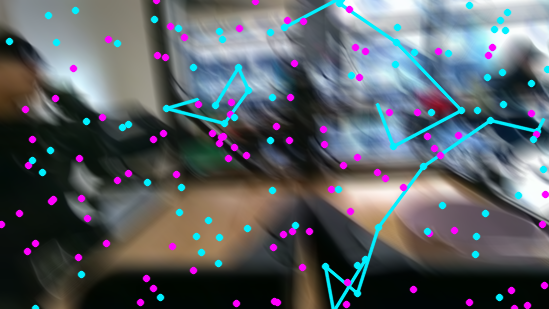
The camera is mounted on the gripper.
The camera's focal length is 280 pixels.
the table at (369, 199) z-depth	61 centimeters
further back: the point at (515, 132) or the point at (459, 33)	the point at (459, 33)
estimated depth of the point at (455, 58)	334 centimeters
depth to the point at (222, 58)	341 centimeters
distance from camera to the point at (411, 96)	311 centimeters
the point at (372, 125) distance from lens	338 centimeters
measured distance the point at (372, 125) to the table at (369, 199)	296 centimeters
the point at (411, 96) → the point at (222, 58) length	225 centimeters
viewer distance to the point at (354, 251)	6 centimeters
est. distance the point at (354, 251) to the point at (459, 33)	412 centimeters
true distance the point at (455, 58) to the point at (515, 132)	115 centimeters
